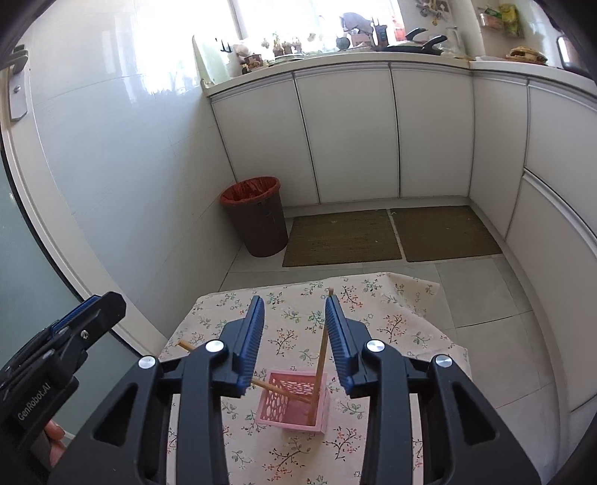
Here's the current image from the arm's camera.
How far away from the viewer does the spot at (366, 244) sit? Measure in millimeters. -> 957 mm.
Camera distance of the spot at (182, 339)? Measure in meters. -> 0.445 m.
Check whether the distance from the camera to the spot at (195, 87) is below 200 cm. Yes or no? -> Yes.
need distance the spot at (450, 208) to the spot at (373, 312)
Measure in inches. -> 38.5 in.
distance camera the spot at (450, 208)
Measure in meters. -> 1.014 m.
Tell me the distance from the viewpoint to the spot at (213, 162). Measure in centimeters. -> 91.6 cm.
